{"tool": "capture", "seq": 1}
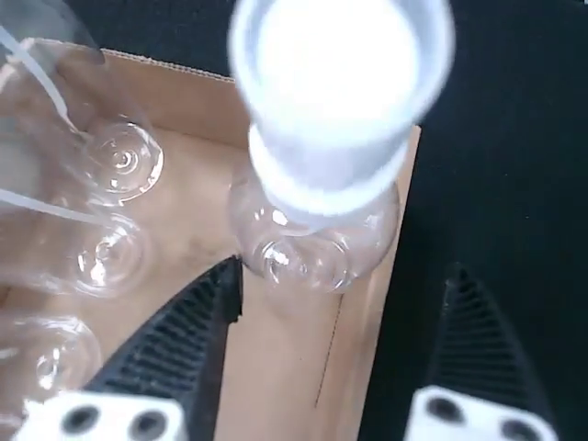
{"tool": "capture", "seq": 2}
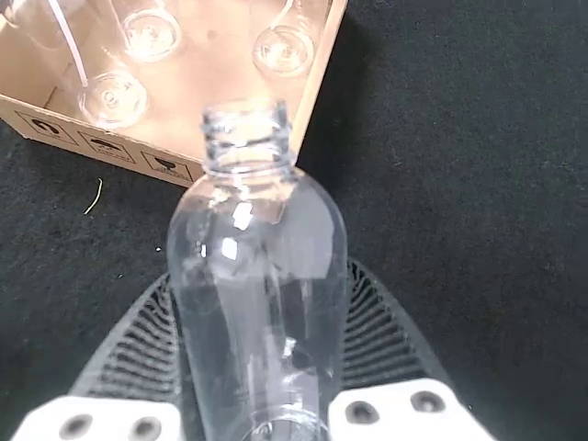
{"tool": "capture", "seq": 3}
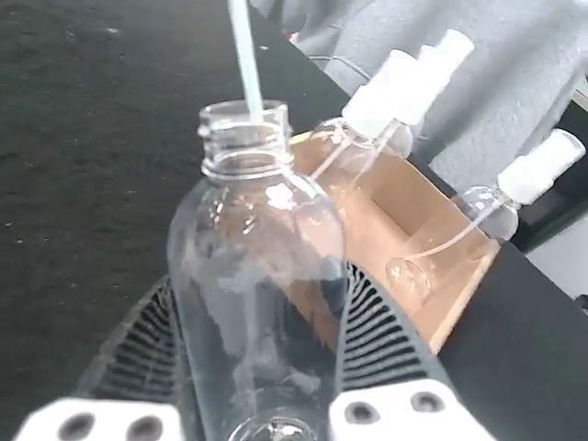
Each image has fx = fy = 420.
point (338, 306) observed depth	11.0 centimeters.
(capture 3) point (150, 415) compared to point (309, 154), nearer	Point (150, 415).
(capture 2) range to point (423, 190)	24.3 centimeters.
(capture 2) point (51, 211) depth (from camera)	22.6 centimeters.
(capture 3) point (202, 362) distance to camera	10.5 centimeters.
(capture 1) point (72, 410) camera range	7.6 centimeters.
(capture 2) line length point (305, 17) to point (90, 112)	14.4 centimeters.
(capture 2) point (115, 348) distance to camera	11.1 centimeters.
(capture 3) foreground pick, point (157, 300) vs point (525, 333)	Point (157, 300).
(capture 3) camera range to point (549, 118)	54.1 centimeters.
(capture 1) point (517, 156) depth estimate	18.9 centimeters.
